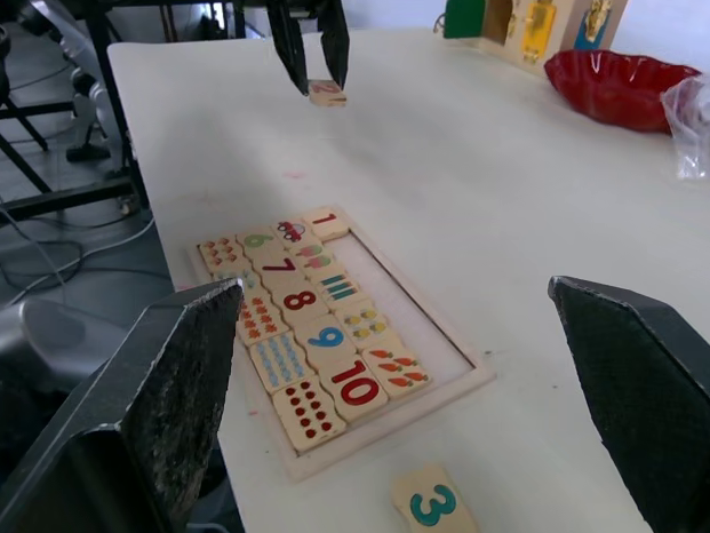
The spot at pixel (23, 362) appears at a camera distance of 384 mm.
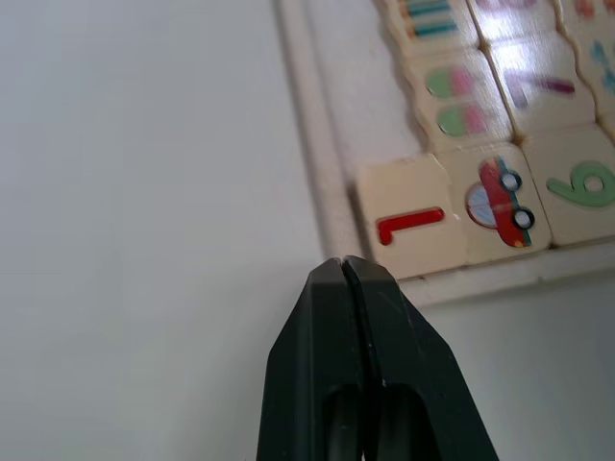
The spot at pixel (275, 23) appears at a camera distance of 139 mm.
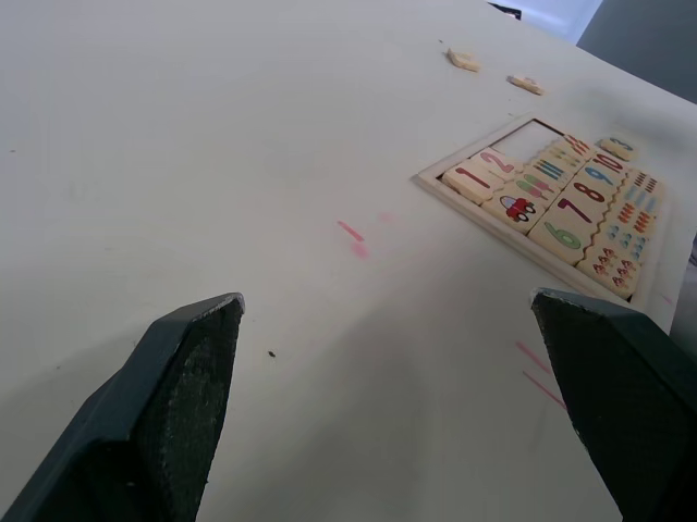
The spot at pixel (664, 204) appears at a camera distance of 308 mm.
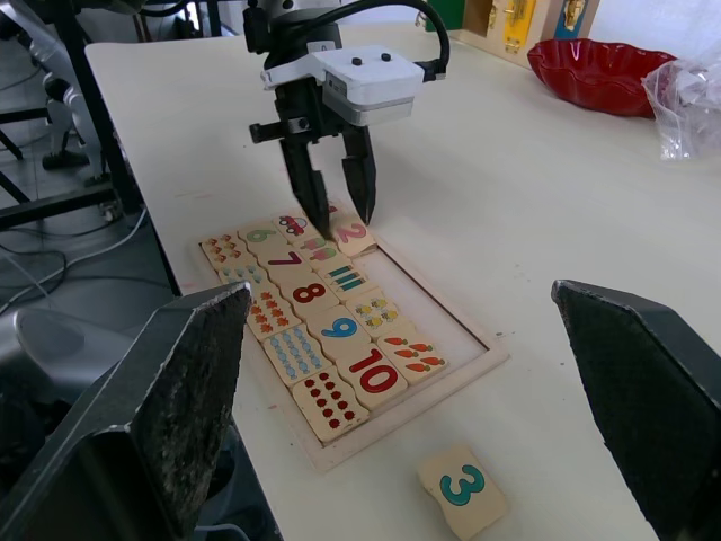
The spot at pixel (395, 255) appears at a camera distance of 323 mm.
